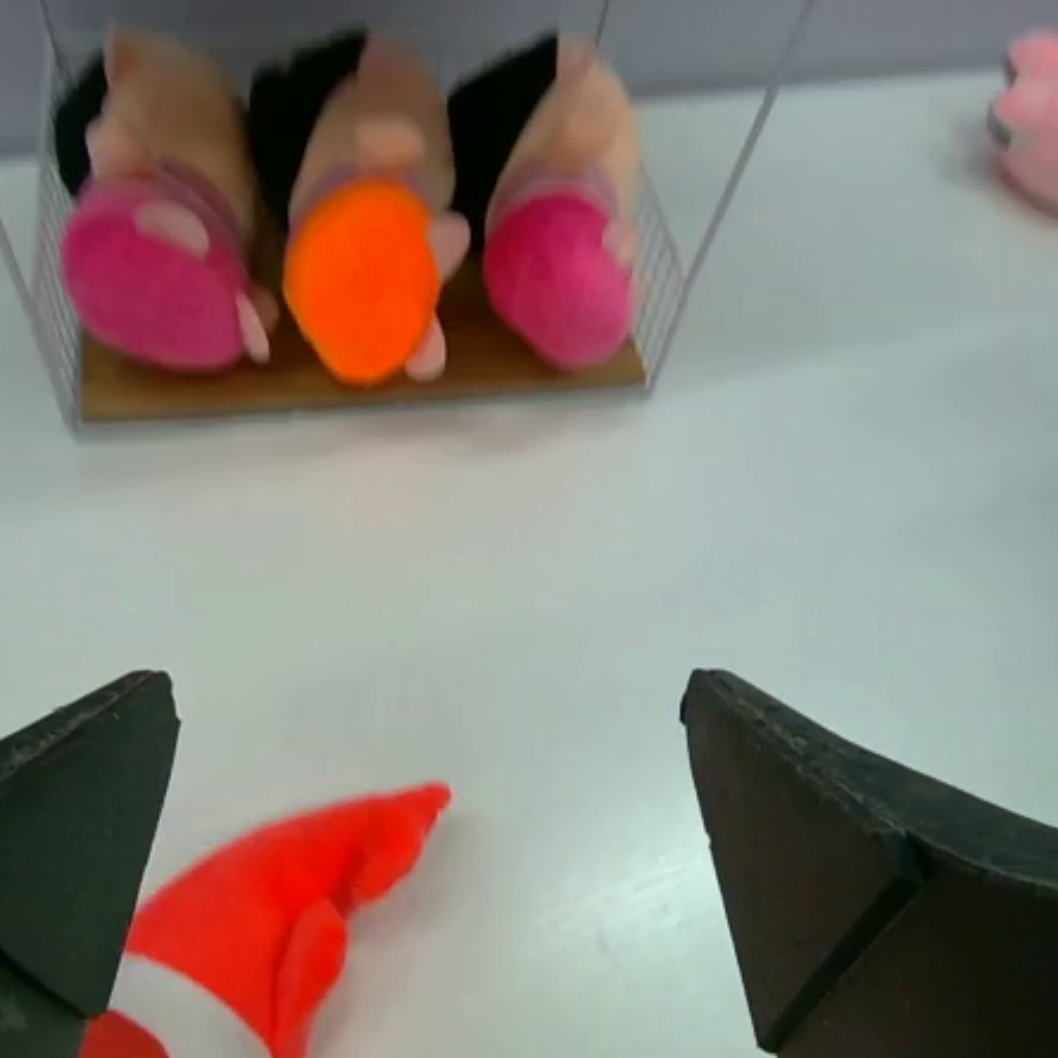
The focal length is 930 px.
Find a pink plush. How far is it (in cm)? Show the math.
Location: (557, 274)
Edge pixels: (524, 201), (600, 363)
Size in pixels = √((600 - 524)² + (363 - 201)²) = 179 px
Actual size ≈ 8.2 cm
Depth = focal length · actual size / size in pixels = 930 · 8.2 / 179 = 42.6 cm
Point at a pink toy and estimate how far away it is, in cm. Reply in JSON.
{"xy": [165, 215], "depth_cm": 37.5}
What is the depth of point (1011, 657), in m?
0.448
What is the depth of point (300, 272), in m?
0.399
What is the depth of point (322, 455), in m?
0.462
